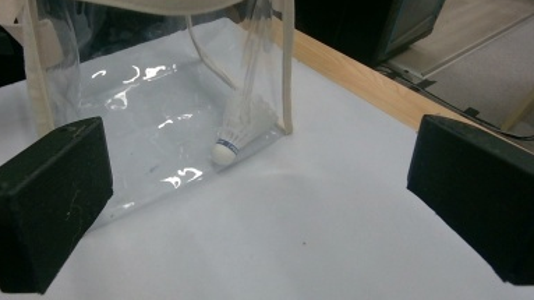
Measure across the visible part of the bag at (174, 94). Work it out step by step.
Physical span ≈ 23.0 cm
Endpoints: (29, 94), (289, 94)
Span in the image = 289 − 29 = 260 px
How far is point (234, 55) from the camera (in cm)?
49.4
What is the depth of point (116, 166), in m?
0.334
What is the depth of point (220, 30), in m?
0.557
